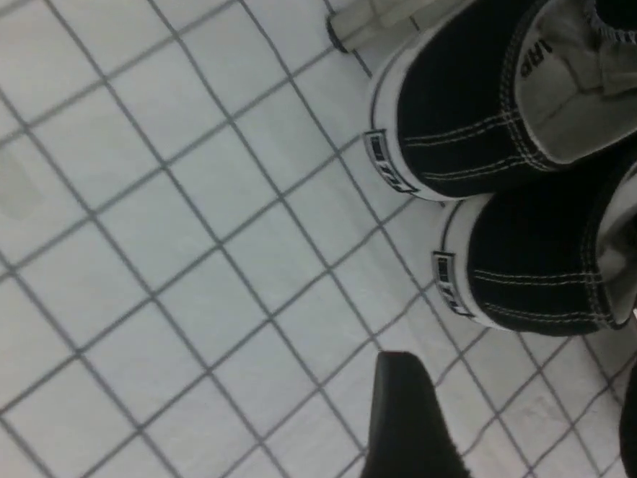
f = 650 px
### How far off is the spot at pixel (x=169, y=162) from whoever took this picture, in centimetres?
30.7 centimetres

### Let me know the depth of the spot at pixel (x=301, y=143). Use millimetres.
338 millimetres

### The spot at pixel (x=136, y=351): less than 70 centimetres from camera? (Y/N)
Y

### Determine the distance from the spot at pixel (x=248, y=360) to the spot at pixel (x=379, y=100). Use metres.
0.143 metres

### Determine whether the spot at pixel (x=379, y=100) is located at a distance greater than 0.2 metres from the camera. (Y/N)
Y

